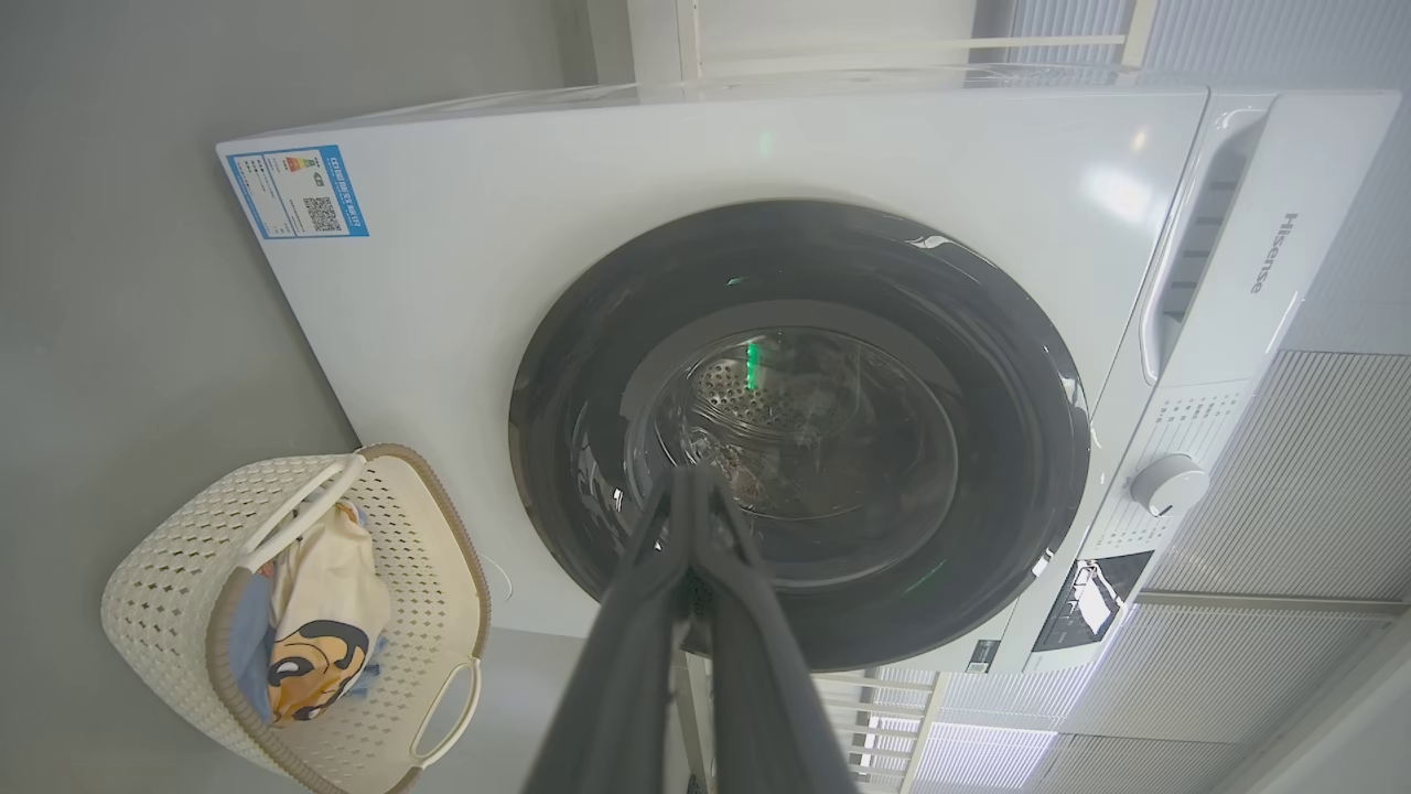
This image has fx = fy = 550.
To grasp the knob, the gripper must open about 50 mm.
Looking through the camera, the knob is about 413 mm away.
